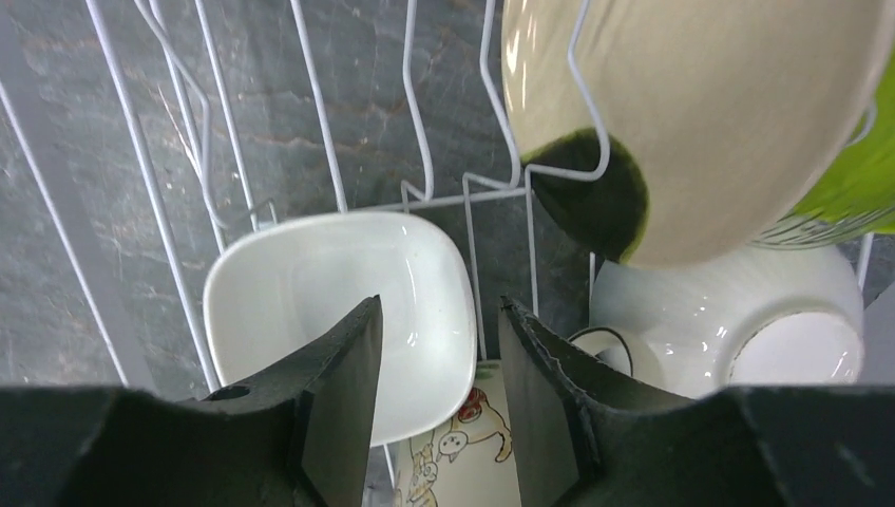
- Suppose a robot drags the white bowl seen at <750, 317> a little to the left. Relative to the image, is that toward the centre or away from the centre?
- Toward the centre
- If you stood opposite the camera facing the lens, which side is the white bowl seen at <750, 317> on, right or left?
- Left
